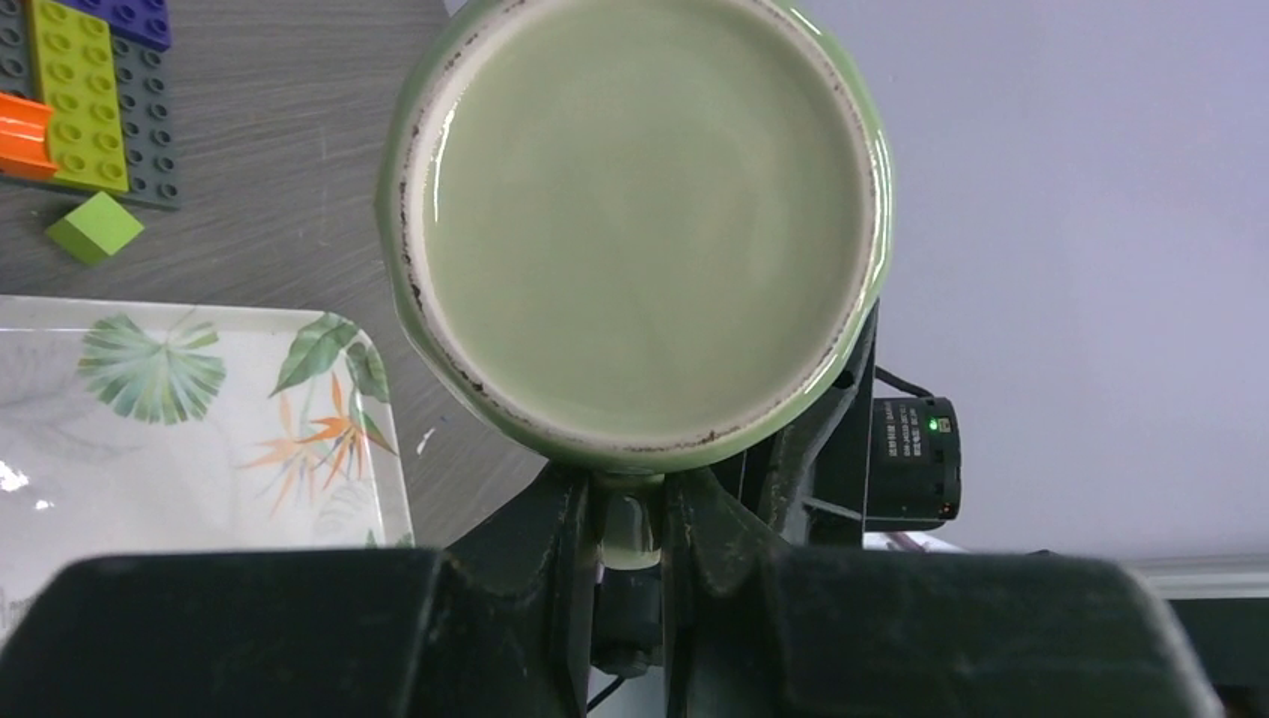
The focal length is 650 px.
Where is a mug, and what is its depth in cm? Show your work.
Position in the image: (632, 205)
Edges: (382, 237), (889, 237)
Span in pixels = 889 - 382 = 507 px
True span ≈ 7.2 cm
Distance = focal length × true span / span in pixels = 650 × 7.2 / 507 = 9.2 cm
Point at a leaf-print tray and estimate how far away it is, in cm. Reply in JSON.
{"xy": [199, 434], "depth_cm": 36.0}
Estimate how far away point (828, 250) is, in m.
0.091
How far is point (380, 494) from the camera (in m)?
0.460
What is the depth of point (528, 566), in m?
0.072
